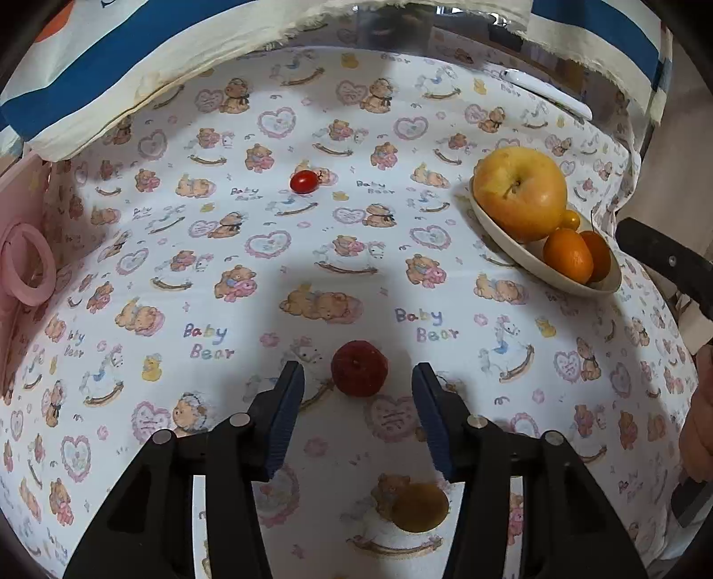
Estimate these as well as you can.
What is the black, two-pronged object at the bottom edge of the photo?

A gripper

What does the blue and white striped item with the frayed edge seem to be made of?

Woven fabric

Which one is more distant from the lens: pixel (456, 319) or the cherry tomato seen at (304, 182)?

The cherry tomato seen at (304, 182)

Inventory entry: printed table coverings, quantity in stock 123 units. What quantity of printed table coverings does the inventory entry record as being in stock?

The entry records 123 units in stock.

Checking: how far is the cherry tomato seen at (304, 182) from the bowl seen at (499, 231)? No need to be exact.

18 centimeters

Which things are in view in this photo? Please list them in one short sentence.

In view are a patterned tablecloth, a dish of fruit, several small round fruits, a striped cloth, a pink object with a loop, a white pen-like object, part of a hand and black gripper fingers.

